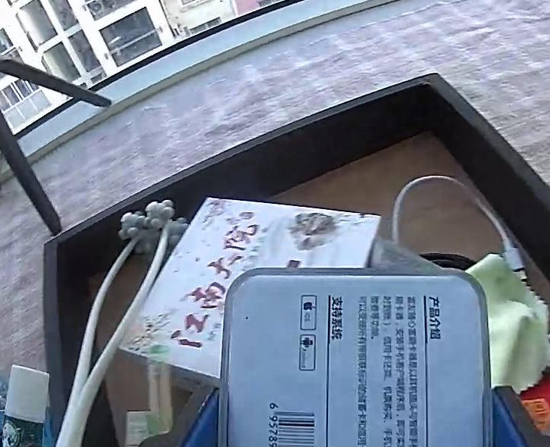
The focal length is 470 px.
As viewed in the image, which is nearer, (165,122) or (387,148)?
(387,148)

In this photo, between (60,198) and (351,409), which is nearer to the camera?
(351,409)

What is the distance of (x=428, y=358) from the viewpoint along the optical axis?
105 millimetres

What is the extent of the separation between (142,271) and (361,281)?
0.256m

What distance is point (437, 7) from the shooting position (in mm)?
478

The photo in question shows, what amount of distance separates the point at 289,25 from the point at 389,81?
6.00 inches

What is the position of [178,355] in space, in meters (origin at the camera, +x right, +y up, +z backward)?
(-0.051, -0.066, -0.229)

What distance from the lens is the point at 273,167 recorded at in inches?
13.21

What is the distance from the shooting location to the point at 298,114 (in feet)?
1.330

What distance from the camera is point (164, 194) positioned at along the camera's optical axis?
1.065ft

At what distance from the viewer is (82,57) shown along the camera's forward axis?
47.5 cm

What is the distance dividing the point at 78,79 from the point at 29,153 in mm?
99

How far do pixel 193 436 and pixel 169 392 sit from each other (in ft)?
0.465

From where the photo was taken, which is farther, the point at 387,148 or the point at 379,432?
the point at 387,148

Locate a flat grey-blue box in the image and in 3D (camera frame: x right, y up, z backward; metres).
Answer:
(354, 398), at (0.018, -0.041, -0.104)

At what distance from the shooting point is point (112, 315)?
323mm

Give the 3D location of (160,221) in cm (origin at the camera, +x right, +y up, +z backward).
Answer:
(-7.5, 0.2, -30.0)

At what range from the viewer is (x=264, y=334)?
11.5 centimetres
